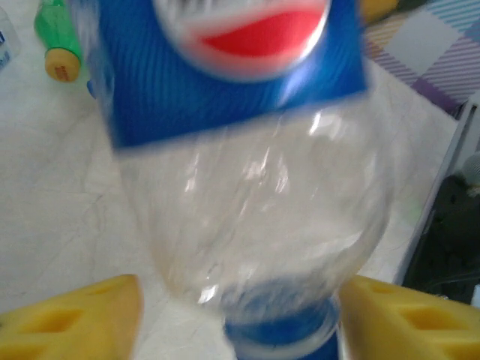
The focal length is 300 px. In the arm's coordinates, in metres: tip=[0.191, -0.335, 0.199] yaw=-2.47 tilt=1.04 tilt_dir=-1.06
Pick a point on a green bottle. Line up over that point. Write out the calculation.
Green bottle: pixel (56, 34)
Where the gripper would land: (179, 336)
Gap right in the image ~ -0.156 m
Gap up in the image ~ 0.265 m
Image right, in the arm's axes = (cos(yaw), sin(yaw)) = (cos(-2.47), sin(-2.47)) = (-0.783, -0.622)
Image up, in the arm's axes = (-sin(yaw), cos(yaw)) = (0.622, -0.783)
Move = gap right * image right + gap up * image up = -0.156 * (-0.783, -0.622) + 0.265 * (0.622, -0.783) = (0.287, -0.110) m
Target = tip + move = (0.191, -0.335) + (0.287, -0.110) = (0.478, -0.445) m
Length of the move = sqrt(0.287**2 + (-0.110)**2) = 0.307 m
Lined up to begin with (within 0.02 m)? 0.307 >= 0.02, so no
